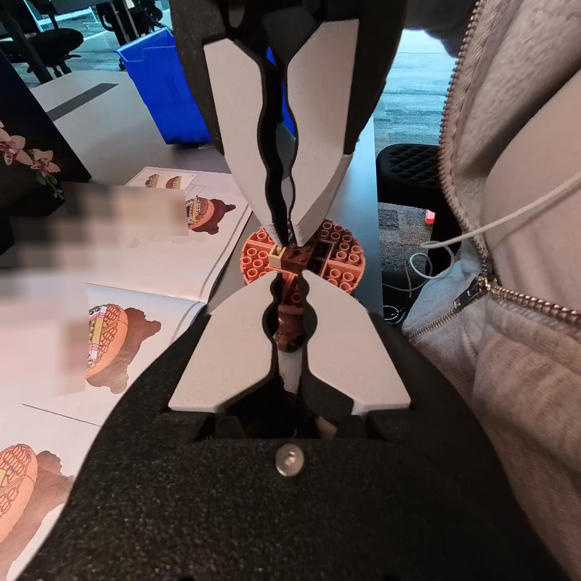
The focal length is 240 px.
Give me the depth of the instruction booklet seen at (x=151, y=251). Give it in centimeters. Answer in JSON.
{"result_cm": 24.0}

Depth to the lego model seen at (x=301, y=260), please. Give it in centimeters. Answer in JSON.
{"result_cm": 14.4}

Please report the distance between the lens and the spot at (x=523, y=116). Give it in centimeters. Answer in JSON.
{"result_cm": 12.3}

